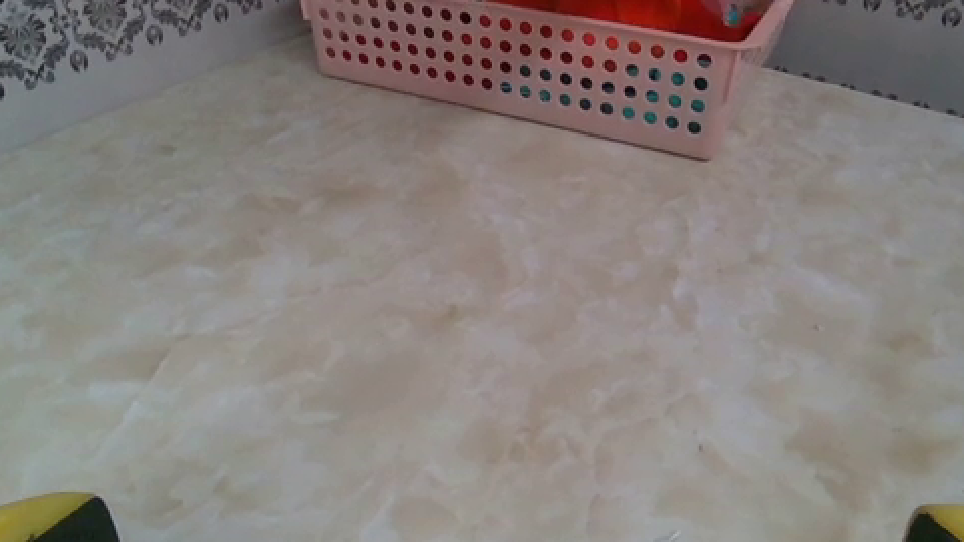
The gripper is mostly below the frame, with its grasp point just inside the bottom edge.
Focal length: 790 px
how much distance between gripper fingers and the pink basket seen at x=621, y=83
(in cm) Return JSON. -> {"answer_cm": 43.9}
